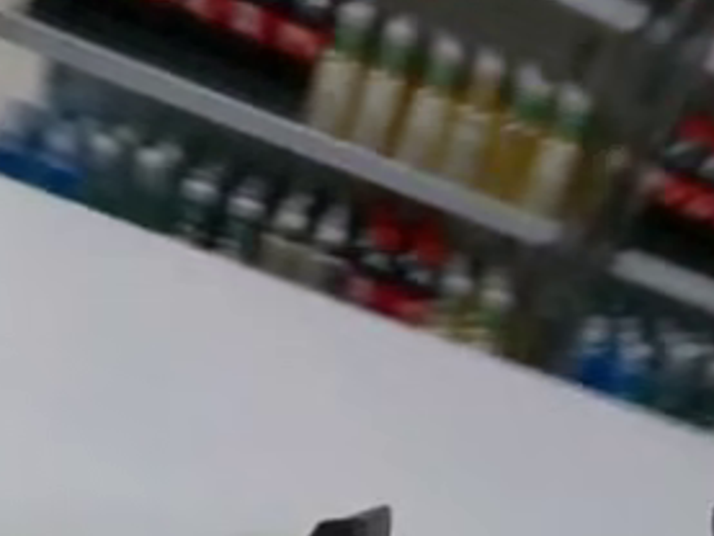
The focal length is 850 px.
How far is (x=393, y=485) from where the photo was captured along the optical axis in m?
0.401

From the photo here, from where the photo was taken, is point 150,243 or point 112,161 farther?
point 112,161

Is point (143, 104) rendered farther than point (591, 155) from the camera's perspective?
Yes

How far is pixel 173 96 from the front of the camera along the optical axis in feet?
4.394

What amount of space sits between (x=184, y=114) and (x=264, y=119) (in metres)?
0.283

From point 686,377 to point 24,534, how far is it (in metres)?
1.322

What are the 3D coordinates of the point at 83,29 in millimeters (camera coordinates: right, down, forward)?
(-386, -343, 1335)

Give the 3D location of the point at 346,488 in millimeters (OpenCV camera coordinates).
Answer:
(-4, 100, 387)

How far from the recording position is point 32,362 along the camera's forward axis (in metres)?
0.404

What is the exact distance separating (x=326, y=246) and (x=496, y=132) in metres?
0.328

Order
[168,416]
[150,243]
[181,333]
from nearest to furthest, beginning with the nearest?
[168,416]
[181,333]
[150,243]

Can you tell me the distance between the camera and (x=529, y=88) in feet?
4.368

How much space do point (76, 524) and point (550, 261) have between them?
111.9cm

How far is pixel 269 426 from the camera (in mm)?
416

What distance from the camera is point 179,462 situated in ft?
1.211

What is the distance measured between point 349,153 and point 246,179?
25.6 centimetres

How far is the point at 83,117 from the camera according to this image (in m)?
1.488

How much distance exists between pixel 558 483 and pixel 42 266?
0.303 m

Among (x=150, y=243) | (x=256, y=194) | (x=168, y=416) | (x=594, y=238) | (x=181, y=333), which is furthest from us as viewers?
(x=256, y=194)

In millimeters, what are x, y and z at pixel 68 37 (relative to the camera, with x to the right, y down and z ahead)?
(-399, -324, 1306)

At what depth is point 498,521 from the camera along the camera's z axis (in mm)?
399

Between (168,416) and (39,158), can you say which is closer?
(168,416)

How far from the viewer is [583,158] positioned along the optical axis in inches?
52.00
